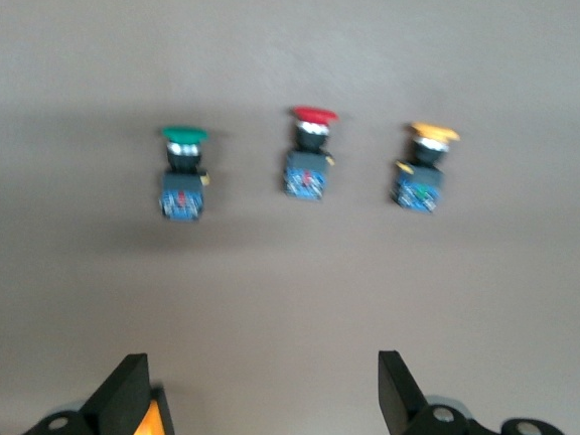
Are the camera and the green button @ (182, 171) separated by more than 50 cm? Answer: no
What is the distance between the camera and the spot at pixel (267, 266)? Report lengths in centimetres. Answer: Looks like 39.3 cm.
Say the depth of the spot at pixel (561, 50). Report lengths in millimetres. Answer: Approximately 359 mm.
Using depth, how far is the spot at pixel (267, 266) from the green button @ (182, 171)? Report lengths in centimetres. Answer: 12.6 cm
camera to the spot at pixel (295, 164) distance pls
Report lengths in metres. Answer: Roughly 0.338 m from the viewpoint.
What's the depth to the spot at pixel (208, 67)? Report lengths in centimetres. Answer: 33.1 cm or so.
